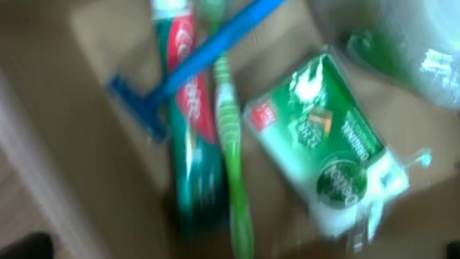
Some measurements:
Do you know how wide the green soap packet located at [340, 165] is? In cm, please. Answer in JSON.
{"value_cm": 5.2}
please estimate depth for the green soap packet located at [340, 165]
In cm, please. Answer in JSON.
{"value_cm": 21.4}
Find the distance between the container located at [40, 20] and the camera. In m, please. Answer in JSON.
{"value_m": 0.187}
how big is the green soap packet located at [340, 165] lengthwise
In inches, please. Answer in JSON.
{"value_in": 3.6}
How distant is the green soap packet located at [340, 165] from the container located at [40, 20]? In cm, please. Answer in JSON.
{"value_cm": 16.3}
